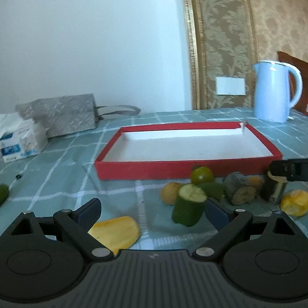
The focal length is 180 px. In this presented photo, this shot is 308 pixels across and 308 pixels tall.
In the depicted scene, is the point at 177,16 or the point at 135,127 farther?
the point at 177,16

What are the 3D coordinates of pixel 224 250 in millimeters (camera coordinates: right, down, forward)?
(30, 40, 62)

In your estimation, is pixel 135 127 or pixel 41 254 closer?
pixel 41 254

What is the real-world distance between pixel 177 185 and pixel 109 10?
88.1 centimetres

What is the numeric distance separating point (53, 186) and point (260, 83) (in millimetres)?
723

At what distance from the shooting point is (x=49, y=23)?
592 millimetres

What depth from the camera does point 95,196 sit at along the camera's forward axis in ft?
0.806

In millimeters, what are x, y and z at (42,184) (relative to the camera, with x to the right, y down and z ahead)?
(-206, 56, 279)

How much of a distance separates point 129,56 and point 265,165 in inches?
29.74

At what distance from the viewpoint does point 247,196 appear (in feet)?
0.646

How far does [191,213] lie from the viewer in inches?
7.05

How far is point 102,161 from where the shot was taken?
300 mm

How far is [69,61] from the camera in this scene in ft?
2.302

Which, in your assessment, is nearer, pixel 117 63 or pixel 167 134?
pixel 167 134

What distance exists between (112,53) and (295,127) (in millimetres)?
838

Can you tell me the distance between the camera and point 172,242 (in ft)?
0.541

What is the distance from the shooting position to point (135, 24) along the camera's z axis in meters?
0.686
